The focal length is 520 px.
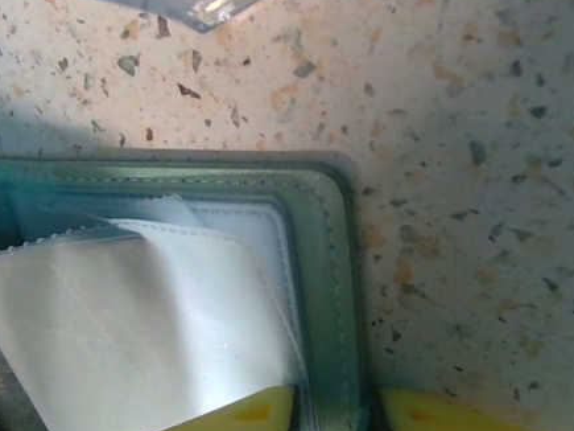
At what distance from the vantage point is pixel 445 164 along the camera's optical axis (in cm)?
6.8

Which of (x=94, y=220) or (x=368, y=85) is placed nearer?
(x=368, y=85)

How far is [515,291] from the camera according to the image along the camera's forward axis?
0.070 meters

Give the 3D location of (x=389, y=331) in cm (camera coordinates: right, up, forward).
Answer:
(1.7, -1.9, 8.3)

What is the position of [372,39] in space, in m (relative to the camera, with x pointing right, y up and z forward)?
(0.011, 0.023, 0.066)

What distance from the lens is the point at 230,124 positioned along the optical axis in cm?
8.2

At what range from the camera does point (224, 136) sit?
0.273 feet

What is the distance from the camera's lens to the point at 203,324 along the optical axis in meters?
0.098

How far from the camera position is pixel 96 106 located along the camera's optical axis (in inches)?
3.68

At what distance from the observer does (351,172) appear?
0.075m

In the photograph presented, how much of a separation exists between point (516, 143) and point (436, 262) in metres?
0.021

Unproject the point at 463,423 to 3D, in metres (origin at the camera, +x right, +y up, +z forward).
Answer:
(0.025, -0.030, 0.072)

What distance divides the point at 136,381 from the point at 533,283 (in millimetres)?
81

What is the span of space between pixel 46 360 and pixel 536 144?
0.101 meters

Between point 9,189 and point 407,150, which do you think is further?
point 9,189

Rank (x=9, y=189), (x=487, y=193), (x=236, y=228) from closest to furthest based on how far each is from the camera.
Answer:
1. (x=487, y=193)
2. (x=236, y=228)
3. (x=9, y=189)

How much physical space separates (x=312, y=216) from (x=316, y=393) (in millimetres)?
34

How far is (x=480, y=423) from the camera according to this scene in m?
0.071

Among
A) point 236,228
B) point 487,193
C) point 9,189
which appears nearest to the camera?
point 487,193

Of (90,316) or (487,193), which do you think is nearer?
(487,193)

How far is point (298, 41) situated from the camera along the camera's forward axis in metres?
0.071

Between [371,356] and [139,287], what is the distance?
1.81 inches
